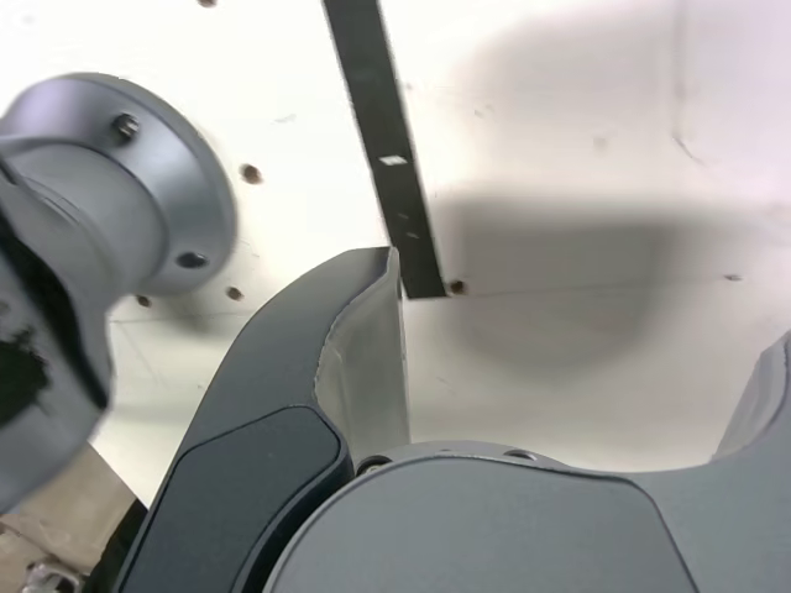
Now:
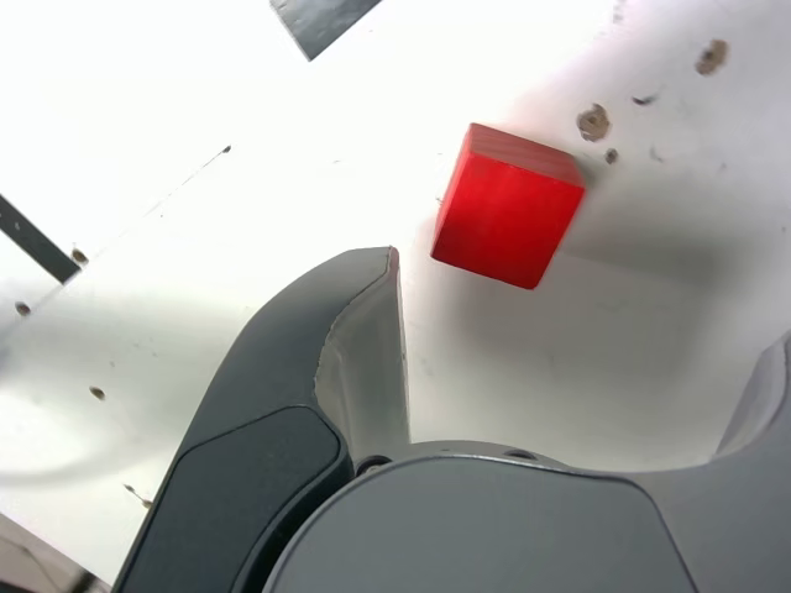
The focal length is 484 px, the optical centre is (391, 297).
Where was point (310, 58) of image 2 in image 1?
out of view
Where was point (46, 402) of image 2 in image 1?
hidden
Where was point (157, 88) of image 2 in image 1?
[724, 202]
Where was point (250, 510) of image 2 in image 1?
on the gripper
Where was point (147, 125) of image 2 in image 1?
[674, 224]
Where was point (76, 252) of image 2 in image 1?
[457, 283]
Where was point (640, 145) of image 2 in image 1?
out of view
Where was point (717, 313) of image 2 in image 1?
out of view
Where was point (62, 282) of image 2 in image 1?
[408, 298]
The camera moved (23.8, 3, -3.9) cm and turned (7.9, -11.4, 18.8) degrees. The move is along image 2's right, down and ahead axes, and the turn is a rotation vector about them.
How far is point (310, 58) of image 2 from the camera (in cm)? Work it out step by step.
Same point in image 1: out of view, so can't triangulate
Estimated depth: about 18.0 cm
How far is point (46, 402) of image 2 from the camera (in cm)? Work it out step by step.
Same point in image 1: hidden, so can't triangulate
Estimated depth: about 32.2 cm
